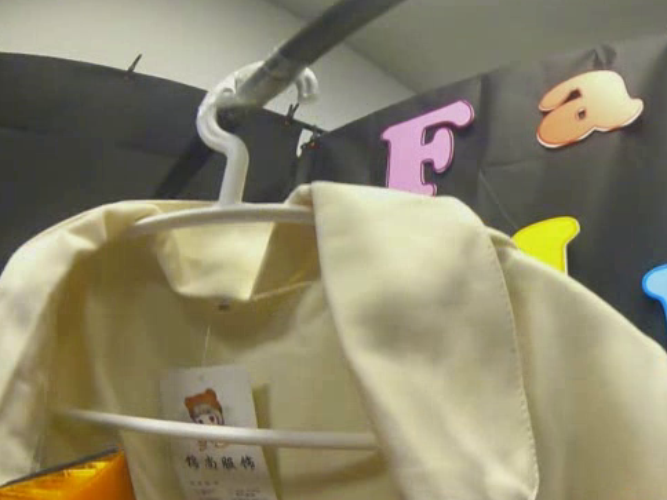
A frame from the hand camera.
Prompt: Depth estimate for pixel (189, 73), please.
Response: 70.5 in

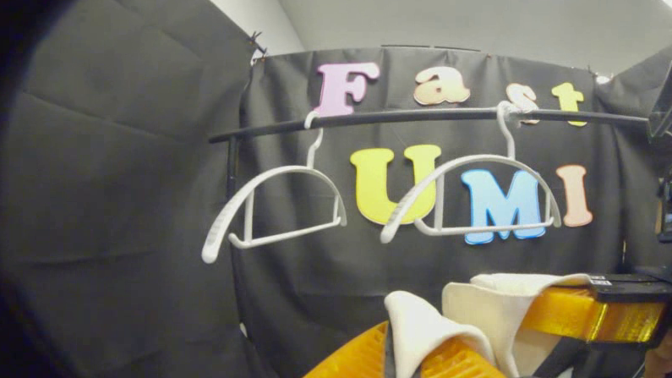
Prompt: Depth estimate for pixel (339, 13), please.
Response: 85.4 in

